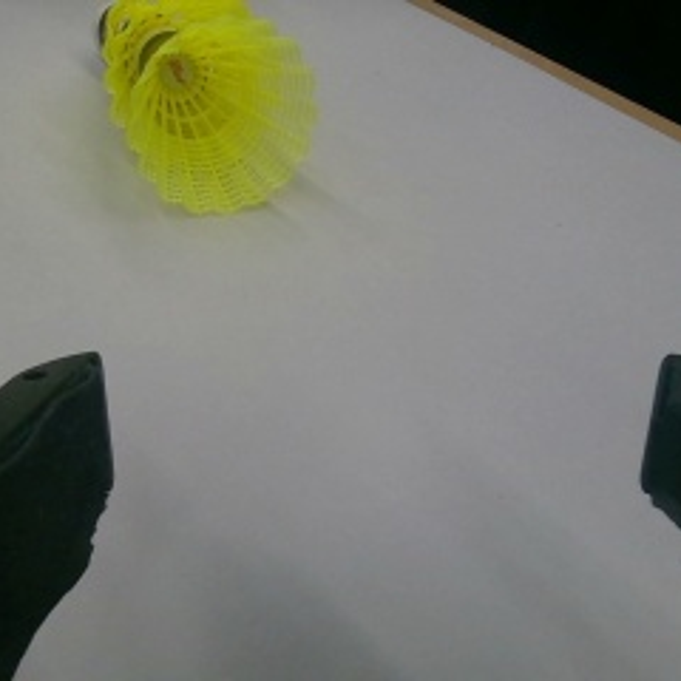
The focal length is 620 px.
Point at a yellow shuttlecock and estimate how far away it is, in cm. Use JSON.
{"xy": [208, 78], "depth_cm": 21.8}
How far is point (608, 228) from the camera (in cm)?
27.3
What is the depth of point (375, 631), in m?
0.128
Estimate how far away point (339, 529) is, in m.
0.143
